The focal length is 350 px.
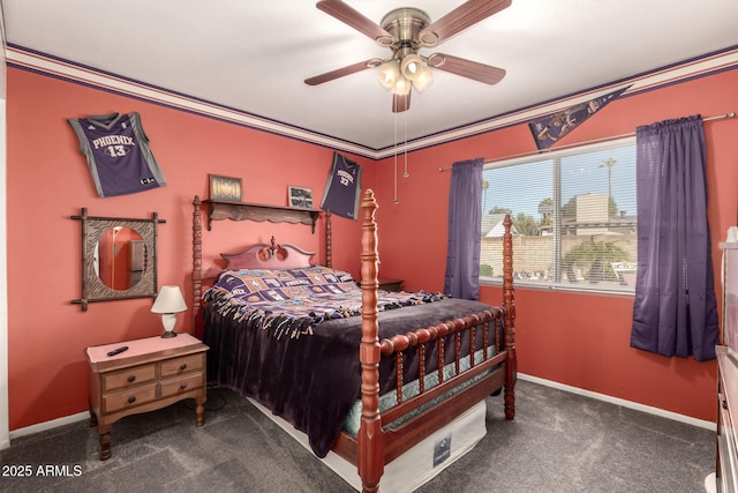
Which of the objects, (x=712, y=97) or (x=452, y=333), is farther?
(x=712, y=97)

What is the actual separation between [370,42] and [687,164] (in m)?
2.45

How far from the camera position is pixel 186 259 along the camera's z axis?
10.6ft

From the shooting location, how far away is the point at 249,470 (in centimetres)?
206

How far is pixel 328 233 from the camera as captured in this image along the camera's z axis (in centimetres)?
427

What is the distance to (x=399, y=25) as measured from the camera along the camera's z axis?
203 cm

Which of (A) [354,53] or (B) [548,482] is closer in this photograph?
(B) [548,482]

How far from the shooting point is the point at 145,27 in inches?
88.5

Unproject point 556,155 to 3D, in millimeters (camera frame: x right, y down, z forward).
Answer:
(1778, -865, 3367)

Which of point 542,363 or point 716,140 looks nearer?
point 716,140

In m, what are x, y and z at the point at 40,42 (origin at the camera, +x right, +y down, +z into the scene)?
(-2.23, -1.38, 2.41)

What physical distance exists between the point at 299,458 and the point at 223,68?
9.31 ft

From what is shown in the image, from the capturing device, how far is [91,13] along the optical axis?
2.12 m

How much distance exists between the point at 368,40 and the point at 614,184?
94.1 inches

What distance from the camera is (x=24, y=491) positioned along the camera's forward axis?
1888 millimetres

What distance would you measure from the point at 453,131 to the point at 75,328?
4.00 metres

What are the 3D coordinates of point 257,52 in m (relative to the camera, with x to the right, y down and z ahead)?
(-0.79, -1.38, 2.53)

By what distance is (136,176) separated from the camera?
9.65 feet

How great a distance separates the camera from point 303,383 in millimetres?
1998

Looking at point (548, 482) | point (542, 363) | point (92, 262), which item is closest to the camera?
point (548, 482)

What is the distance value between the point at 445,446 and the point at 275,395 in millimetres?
1074

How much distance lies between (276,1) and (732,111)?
3.15 metres

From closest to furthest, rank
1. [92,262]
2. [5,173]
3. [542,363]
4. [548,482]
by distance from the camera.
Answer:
[548,482], [5,173], [92,262], [542,363]
